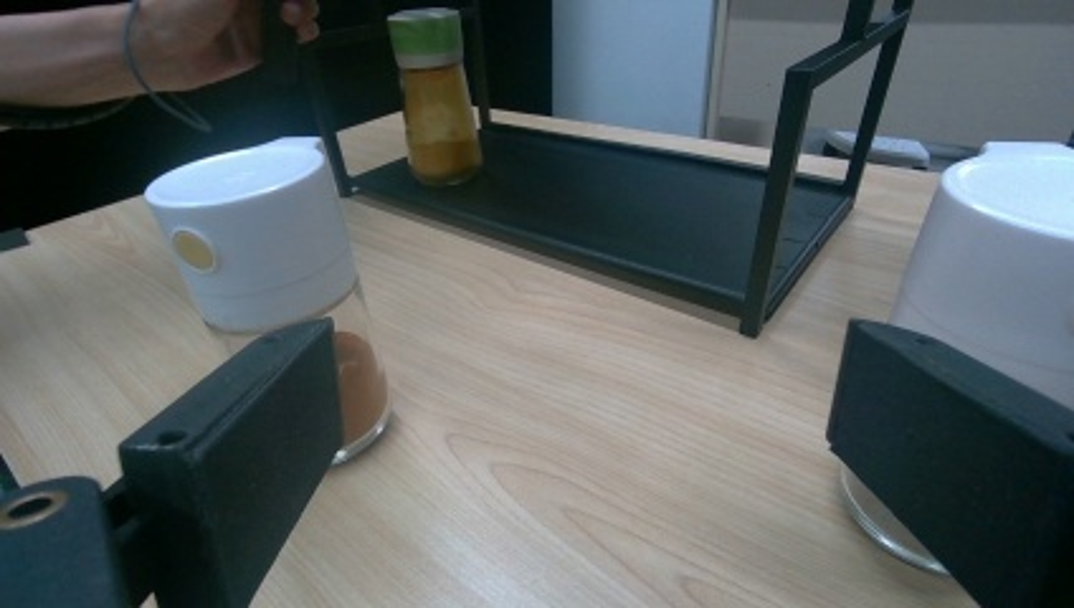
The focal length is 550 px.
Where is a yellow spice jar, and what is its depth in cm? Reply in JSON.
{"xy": [434, 97], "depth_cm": 47.5}
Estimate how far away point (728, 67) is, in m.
1.616
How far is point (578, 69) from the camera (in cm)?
188.3
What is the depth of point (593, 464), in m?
0.238
